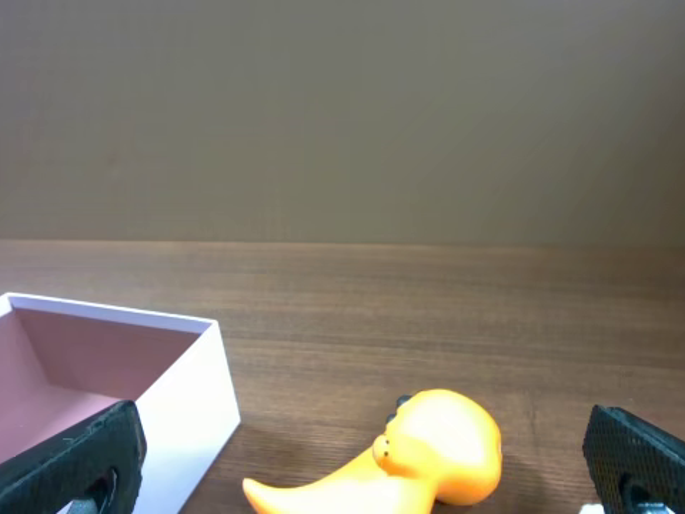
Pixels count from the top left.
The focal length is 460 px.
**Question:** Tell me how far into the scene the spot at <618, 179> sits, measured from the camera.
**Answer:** 54.9 cm

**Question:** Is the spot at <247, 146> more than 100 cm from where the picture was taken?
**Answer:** no

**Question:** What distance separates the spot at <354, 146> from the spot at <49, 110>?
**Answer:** 41.4 cm

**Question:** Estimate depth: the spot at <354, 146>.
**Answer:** 59.2 cm

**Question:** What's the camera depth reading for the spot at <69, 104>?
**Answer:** 63.6 cm

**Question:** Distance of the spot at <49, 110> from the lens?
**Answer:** 64.4 cm

